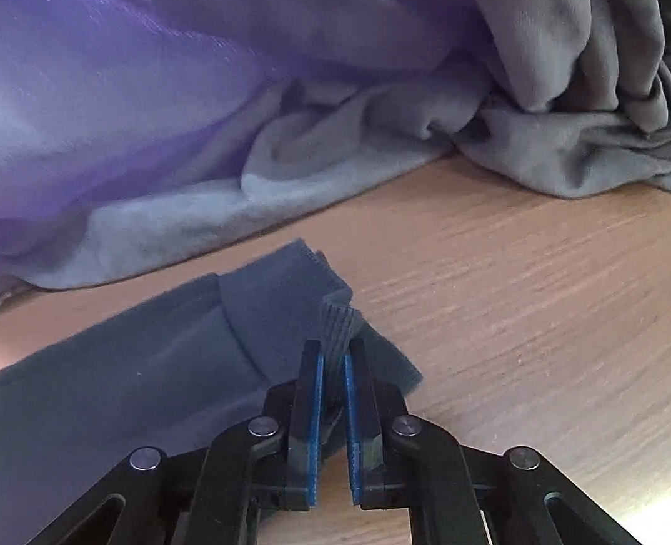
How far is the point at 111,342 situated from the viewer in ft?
0.536

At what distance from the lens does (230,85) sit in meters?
0.216

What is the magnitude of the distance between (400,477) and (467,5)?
0.628ft

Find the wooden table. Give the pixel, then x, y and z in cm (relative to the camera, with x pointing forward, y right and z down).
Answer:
(578, 315), at (15.5, 11.5, 2.2)

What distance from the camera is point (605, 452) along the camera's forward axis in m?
0.118

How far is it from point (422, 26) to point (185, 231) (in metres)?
0.176

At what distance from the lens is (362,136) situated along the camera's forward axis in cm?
22.8

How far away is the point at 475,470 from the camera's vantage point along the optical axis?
0.220 feet

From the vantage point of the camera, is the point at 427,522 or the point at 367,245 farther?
the point at 367,245

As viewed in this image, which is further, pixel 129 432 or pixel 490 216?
pixel 490 216

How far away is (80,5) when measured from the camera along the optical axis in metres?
0.143

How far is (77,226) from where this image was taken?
0.227m

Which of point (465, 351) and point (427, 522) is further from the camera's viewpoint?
point (465, 351)

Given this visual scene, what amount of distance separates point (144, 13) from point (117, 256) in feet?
0.509

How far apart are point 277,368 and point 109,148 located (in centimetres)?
16.9

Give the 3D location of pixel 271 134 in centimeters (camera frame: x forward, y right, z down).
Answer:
(22.8, -4.0, -8.6)

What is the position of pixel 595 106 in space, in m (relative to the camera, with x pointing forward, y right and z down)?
(0.168, 0.150, -0.092)

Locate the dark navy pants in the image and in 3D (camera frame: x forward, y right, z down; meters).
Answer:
[127, 379], at (0.150, -0.093, 0.050)

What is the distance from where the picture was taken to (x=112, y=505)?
0.165 feet
